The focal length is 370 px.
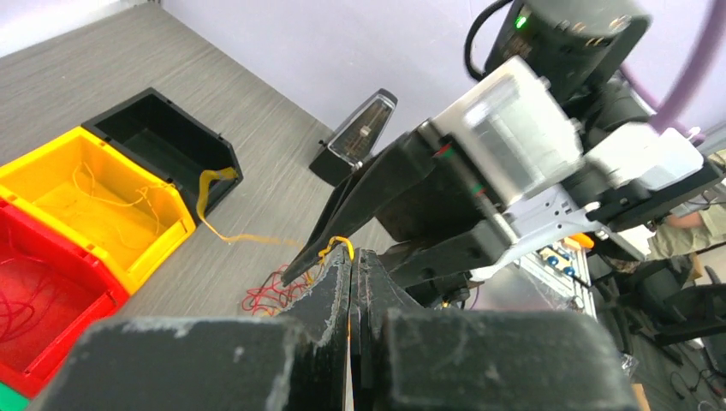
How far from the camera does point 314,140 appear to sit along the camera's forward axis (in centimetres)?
78.0

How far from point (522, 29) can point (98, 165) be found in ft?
1.69

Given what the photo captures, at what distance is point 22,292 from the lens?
40.2cm

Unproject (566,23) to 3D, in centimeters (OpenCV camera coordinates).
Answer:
(9.5, -8.6, 17.2)

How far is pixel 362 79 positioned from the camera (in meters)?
0.78

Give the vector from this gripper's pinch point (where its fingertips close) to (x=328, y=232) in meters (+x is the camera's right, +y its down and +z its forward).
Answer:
(-0.017, -0.003, 0.062)

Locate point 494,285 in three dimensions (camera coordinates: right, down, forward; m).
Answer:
(0.297, 0.180, 0.836)

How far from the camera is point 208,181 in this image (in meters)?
0.59

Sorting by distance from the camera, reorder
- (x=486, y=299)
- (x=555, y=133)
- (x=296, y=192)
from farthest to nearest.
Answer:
(x=486, y=299) > (x=296, y=192) > (x=555, y=133)

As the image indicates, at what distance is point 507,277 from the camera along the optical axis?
87.7 centimetres

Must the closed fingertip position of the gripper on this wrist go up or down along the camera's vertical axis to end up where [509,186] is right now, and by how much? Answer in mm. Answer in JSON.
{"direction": "up", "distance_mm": 27}

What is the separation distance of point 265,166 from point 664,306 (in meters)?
2.70

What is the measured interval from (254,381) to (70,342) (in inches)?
18.26

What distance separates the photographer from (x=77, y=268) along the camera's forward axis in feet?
1.31

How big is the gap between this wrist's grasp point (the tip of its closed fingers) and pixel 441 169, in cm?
6.6

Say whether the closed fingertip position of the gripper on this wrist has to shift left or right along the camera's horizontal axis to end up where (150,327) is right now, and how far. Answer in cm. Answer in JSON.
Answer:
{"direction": "left", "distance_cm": 1.6}

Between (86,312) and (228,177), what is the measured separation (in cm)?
25.9

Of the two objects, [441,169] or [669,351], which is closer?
[441,169]

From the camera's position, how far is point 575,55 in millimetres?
180

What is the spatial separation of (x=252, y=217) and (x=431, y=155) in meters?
0.48

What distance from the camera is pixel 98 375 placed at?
0.100 ft

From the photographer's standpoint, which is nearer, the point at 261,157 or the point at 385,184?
the point at 385,184

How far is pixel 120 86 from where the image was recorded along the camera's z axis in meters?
0.60

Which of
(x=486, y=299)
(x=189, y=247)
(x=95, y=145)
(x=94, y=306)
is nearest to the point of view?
(x=94, y=306)

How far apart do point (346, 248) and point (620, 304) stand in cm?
302.7

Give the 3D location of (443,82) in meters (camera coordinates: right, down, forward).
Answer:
(0.162, -0.247, 0.737)

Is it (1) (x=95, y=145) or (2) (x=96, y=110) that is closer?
(1) (x=95, y=145)
